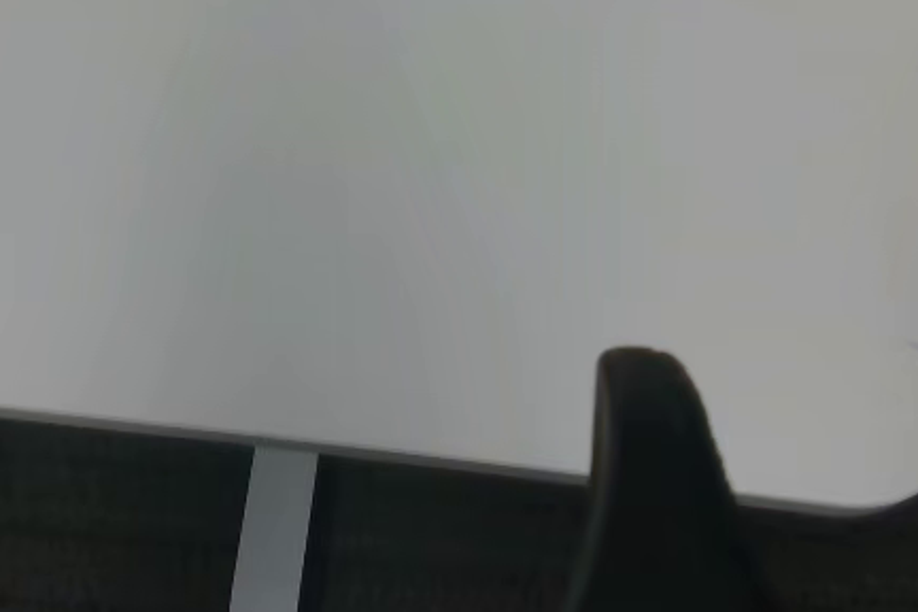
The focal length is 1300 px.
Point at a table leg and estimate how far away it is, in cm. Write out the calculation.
Position in the image: (268, 572)
Edges: (241, 536), (304, 545)
Size in pixels = √((304 − 241)² + (545 − 536)²) = 64 px
Real size ≈ 6.6 cm
Distance = focal length × real size / size in pixels = 1300 × 6.6 / 64 = 134.1 cm
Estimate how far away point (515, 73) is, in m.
0.540
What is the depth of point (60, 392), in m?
0.479
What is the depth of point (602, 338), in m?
0.488
